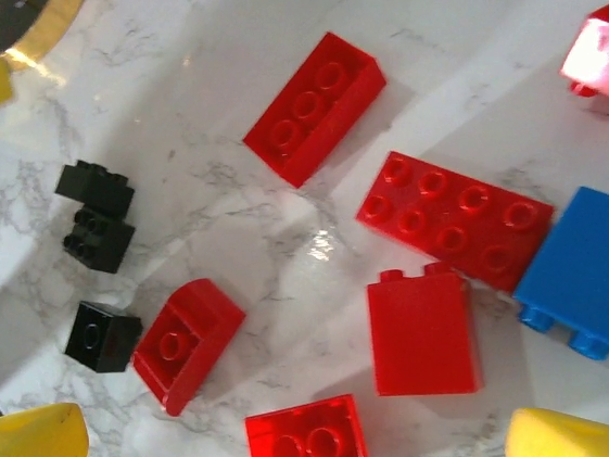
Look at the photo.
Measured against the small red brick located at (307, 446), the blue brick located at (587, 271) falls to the right in the image.
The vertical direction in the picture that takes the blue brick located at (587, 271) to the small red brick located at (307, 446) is down.
